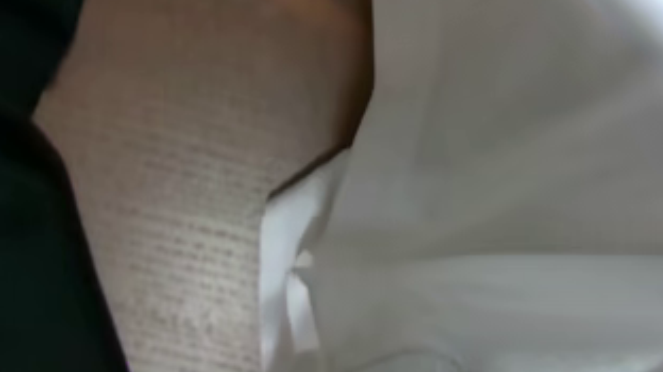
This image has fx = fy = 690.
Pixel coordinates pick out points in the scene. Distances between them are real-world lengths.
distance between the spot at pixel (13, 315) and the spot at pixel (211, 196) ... 72 millimeters.
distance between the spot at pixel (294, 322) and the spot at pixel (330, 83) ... 79 millimeters.
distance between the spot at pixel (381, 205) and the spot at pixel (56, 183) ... 99 millimeters.
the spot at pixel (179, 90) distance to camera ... 216 millimeters.
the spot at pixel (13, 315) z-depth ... 228 millimeters.
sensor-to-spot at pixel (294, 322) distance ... 232 millimeters.
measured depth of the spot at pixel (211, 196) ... 225 millimeters.
